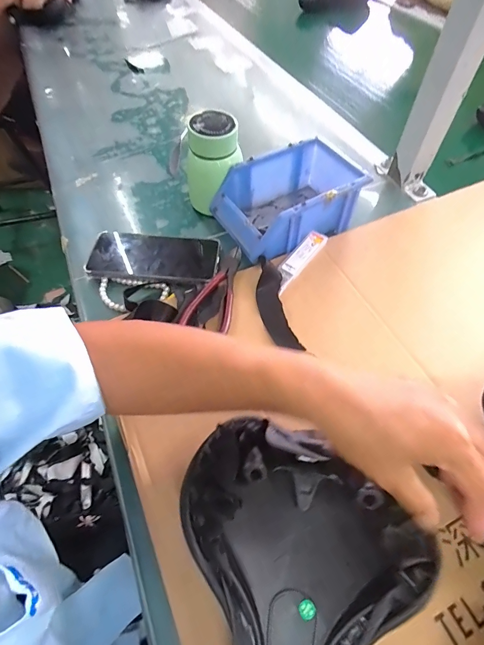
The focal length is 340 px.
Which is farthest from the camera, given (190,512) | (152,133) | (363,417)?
(152,133)

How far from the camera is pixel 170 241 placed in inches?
18.10

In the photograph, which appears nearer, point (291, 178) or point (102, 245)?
point (102, 245)

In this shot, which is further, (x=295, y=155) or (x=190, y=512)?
(x=295, y=155)

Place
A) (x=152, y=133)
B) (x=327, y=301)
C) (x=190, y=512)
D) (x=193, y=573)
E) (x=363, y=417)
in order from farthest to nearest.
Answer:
(x=152, y=133), (x=327, y=301), (x=193, y=573), (x=190, y=512), (x=363, y=417)

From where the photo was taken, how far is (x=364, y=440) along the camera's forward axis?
19.7 centimetres

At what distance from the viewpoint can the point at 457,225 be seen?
0.483m

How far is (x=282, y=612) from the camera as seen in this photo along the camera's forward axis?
221 millimetres

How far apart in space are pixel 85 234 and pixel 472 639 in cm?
57.5

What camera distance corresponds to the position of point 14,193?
175.5cm

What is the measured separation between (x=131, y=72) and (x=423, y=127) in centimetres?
72.5

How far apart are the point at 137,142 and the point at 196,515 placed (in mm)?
643

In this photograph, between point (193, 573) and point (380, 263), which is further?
point (380, 263)

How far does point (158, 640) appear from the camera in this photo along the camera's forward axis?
28.4 cm

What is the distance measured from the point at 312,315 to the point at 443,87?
330 millimetres

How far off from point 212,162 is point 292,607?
45.9 centimetres

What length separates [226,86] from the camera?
2.810 ft

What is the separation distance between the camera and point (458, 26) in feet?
1.254

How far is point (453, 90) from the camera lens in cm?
42.9

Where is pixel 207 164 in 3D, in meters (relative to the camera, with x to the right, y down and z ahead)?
(-0.047, -0.213, 0.458)

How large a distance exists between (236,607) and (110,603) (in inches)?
9.20

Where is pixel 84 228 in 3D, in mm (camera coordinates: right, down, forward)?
(-226, -135, 491)

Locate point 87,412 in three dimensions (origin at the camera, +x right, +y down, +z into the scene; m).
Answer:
(-0.102, 0.059, 0.225)
